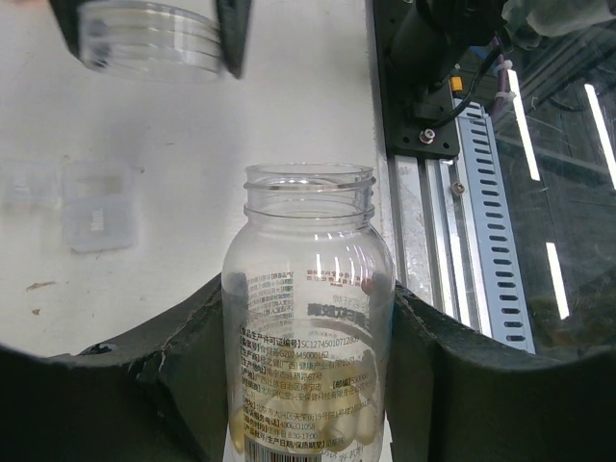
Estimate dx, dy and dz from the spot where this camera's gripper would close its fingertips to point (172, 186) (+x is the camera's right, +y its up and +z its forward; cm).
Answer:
(-9.8, 5.3, 12.4)

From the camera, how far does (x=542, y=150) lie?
381 mm

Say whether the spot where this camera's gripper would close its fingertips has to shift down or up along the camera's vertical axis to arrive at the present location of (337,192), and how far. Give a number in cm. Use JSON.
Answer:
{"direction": "up", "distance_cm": 2.8}

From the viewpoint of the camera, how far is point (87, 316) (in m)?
0.233

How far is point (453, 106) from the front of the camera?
0.371 metres

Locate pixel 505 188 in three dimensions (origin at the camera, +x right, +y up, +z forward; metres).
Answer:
(0.185, 0.044, 0.352)

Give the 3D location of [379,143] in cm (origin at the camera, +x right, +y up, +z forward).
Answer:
(6.3, 8.0, 33.3)

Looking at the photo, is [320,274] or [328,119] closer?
[320,274]

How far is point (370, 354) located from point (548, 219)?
0.332 m

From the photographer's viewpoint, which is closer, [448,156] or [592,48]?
[448,156]

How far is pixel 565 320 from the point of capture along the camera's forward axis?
1.050 feet

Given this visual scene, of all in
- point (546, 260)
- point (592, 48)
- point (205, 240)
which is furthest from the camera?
point (592, 48)

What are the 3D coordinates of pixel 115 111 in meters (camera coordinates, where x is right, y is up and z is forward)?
(-0.145, 0.093, 0.281)

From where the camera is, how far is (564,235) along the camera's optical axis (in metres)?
0.351

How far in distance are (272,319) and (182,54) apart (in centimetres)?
7.6

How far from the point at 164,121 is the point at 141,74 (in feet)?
0.638

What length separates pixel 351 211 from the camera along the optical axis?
94 millimetres

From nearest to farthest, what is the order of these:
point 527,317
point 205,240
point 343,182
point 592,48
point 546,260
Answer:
1. point 343,182
2. point 205,240
3. point 527,317
4. point 546,260
5. point 592,48

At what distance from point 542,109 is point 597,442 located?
1.495 feet

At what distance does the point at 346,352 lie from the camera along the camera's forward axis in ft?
0.310

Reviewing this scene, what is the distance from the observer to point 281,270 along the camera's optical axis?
94 millimetres

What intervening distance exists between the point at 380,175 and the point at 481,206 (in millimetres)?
99

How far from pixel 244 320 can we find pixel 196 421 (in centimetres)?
2.6

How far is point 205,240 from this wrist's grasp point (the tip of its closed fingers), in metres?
0.138

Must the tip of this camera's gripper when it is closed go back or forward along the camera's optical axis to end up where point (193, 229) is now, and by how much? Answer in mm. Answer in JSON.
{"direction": "forward", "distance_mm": 117}

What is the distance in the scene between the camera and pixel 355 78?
1.141 ft

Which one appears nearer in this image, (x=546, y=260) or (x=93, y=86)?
(x=93, y=86)
